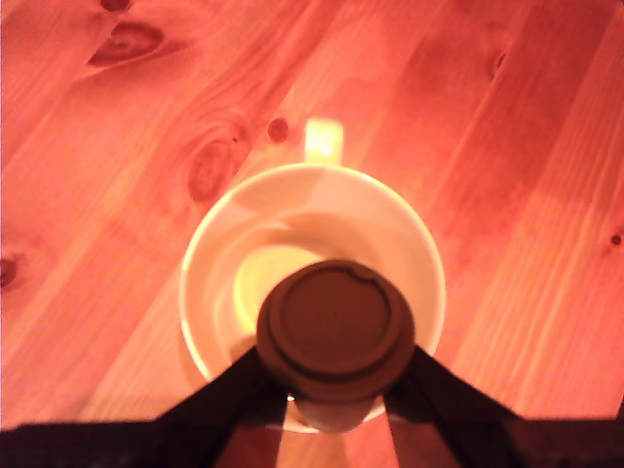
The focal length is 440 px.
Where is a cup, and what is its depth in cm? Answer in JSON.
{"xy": [293, 216], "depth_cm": 18.2}
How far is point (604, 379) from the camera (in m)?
0.22
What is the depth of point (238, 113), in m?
0.23
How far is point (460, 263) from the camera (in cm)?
22.5
